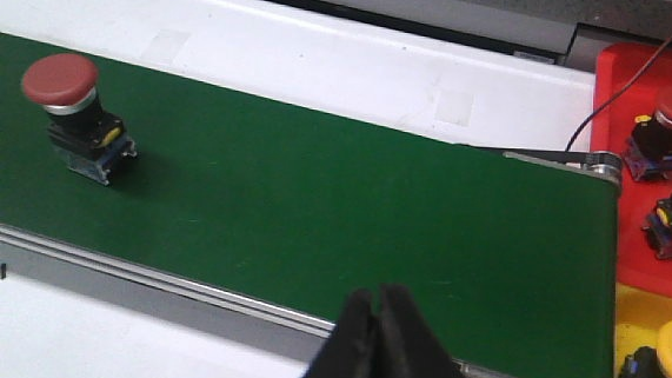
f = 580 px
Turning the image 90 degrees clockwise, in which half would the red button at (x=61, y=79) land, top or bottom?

top

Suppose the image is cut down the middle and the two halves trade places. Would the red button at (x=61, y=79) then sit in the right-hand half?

yes

